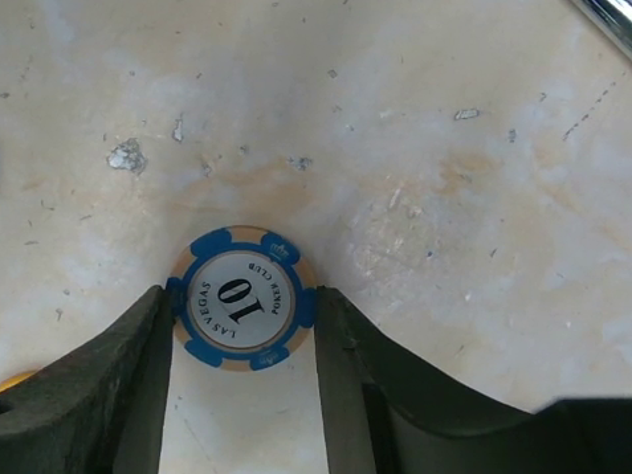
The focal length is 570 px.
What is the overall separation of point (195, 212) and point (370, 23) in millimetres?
63

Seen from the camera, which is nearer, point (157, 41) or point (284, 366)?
point (157, 41)

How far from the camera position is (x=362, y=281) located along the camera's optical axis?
15.4 cm

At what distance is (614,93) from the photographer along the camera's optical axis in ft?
0.484

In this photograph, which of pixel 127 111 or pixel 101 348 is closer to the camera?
pixel 101 348

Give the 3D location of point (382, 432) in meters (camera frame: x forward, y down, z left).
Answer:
(0.069, 0.023, -0.008)

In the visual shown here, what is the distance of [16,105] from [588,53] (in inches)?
5.55

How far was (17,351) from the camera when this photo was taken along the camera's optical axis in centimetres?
14.9

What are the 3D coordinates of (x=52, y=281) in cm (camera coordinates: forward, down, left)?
(14.5, 1.2, 6.9)

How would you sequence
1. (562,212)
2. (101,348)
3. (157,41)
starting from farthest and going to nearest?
(562,212) → (157,41) → (101,348)

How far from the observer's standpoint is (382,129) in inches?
5.67

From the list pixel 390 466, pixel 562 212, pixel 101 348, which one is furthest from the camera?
pixel 562 212

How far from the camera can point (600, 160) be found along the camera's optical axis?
15.2 centimetres

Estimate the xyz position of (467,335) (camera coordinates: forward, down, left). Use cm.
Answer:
(16.1, 2.7, -4.1)

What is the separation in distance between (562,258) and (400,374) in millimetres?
86

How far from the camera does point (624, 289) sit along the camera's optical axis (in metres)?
0.162

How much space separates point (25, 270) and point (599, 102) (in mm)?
152

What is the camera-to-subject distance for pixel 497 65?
143 mm

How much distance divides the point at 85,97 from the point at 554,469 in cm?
13.0

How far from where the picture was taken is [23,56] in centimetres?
13.0

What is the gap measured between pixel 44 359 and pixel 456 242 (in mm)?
115

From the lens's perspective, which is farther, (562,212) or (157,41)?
(562,212)

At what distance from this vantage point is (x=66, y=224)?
0.142 m
